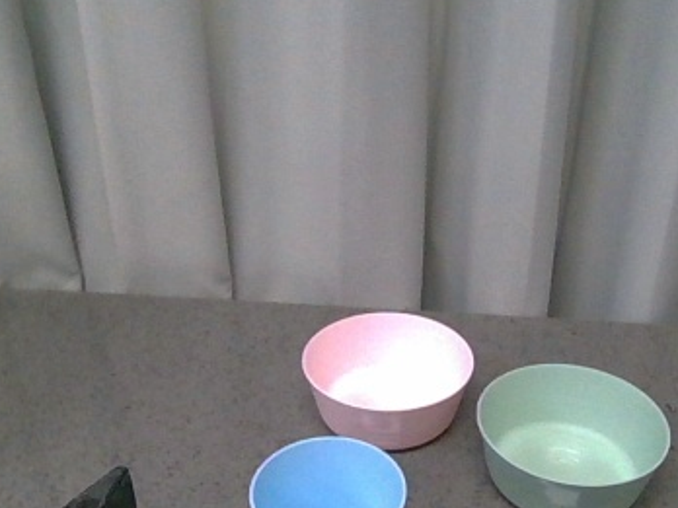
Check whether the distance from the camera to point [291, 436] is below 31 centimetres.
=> no
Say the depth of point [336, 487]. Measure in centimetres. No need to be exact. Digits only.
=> 42
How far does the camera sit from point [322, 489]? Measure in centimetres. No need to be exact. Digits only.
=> 42
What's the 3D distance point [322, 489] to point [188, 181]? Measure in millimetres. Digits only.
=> 321
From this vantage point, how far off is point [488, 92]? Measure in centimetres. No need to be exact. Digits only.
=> 61
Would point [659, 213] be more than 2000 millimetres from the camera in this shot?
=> no
